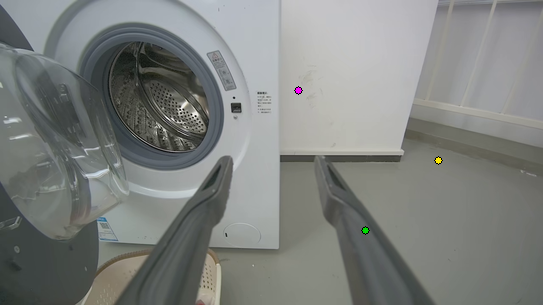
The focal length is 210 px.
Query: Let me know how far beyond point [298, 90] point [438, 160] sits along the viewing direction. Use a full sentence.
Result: Along the depth axis, point [438, 160] lies beyond point [298, 90] by 15.3 cm.
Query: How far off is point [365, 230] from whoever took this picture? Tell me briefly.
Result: The camera sees point [365, 230] at a depth of 7.0 cm.
